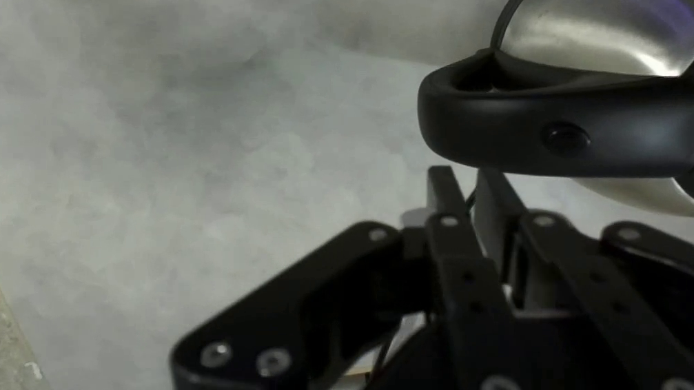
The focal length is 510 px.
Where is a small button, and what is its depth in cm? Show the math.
Position in the image: (566, 138)
Edge pixels: (541, 133), (589, 145)
Span in pixels = √((589 - 541)² + (145 - 133)²) = 49 px
Physical span ≈ 1.9 cm
Distance from the camera = focal length · physical span / span in pixels = 510 · 1.9 / 49 = 19.8 cm
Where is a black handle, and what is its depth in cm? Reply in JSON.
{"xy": [508, 125], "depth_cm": 21.0}
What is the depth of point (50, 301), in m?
0.541
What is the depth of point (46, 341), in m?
0.560
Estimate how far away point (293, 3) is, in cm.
42.1
